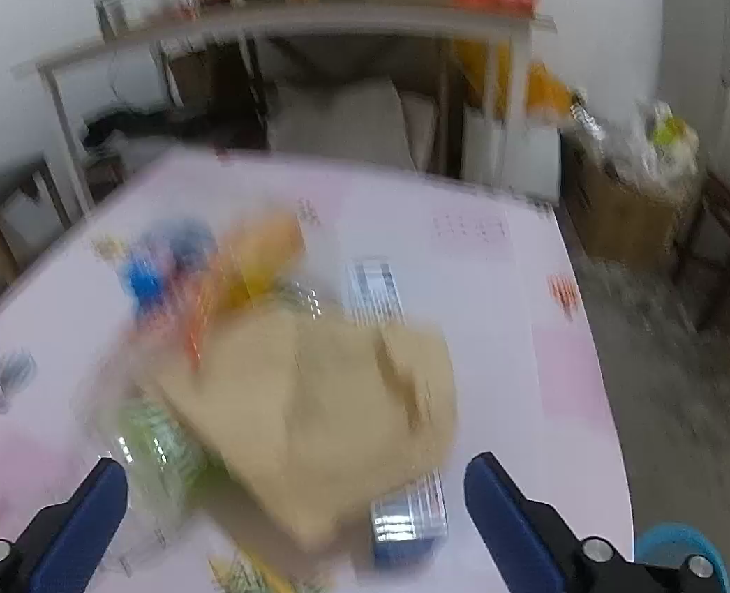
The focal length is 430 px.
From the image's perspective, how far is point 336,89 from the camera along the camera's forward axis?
1.346 meters

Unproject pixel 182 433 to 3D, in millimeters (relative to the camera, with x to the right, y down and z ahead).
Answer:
(-87, 65, 185)

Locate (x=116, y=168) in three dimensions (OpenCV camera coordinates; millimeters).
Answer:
(-944, -534, 1435)

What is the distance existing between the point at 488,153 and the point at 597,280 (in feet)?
1.900

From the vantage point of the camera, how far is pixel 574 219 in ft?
4.906

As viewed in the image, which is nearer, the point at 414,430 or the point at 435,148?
the point at 414,430

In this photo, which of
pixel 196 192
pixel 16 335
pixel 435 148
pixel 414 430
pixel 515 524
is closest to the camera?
pixel 515 524

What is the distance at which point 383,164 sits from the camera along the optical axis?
131.4 centimetres

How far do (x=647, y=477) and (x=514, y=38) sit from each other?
2.884ft

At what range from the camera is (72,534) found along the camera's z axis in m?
0.063

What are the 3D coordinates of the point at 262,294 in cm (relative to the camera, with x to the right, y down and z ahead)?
(-5.9, -0.2, 24.3)

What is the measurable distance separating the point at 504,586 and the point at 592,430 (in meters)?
0.132

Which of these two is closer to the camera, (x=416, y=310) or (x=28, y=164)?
(x=416, y=310)

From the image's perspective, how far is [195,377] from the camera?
0.644 ft

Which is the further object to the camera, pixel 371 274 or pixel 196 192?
pixel 196 192

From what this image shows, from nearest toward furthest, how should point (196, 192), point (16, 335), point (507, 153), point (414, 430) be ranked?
1. point (414, 430)
2. point (16, 335)
3. point (196, 192)
4. point (507, 153)

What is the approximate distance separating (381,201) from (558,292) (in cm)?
23.6

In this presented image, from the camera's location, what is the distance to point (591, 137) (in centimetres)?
139.1

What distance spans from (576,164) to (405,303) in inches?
57.46

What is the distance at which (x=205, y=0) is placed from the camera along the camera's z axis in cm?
64.5

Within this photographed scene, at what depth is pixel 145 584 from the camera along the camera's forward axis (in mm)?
168

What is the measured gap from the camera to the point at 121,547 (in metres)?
0.182

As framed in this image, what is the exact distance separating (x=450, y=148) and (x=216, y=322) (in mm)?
1451
